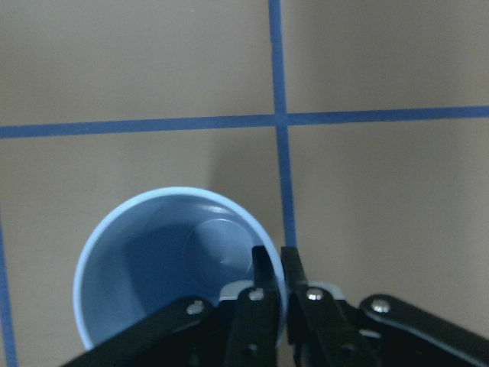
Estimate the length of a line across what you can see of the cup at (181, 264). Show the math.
True size: about 8.7 cm
Edges: (76, 270), (279, 260)
Size in the image = sqrt((279 - 76)^2 + (270 - 260)^2) = 203 px
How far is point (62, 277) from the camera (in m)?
0.291
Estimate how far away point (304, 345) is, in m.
0.105
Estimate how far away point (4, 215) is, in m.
0.288
